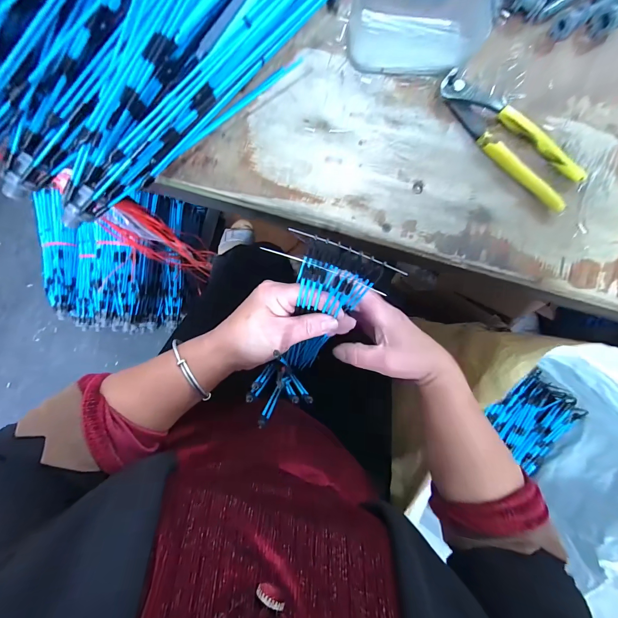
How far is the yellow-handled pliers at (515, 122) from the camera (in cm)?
28.9
